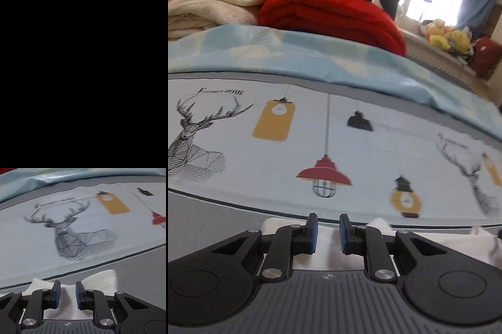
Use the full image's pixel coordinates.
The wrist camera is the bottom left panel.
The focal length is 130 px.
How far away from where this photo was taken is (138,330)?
49mm

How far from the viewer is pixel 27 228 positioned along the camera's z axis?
0.974ft

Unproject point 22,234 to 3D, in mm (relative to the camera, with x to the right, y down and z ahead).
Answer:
(-141, -40, 284)

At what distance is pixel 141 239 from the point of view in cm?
25.3

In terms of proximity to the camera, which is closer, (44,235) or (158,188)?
(44,235)

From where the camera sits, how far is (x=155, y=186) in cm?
44.4

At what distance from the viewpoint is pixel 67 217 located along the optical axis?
1.028 feet

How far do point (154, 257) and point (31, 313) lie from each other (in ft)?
0.752

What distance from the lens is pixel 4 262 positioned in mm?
232

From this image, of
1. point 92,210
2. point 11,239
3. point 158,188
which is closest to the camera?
point 11,239

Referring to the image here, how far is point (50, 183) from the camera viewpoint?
457 mm

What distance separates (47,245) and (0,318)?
0.210 meters

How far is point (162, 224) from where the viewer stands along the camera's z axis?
0.283 metres

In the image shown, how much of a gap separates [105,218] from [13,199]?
0.367 meters

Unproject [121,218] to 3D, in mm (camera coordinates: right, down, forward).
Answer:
(94, -77, 299)

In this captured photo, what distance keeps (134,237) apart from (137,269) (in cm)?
7.8

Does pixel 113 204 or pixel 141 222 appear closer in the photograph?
pixel 141 222
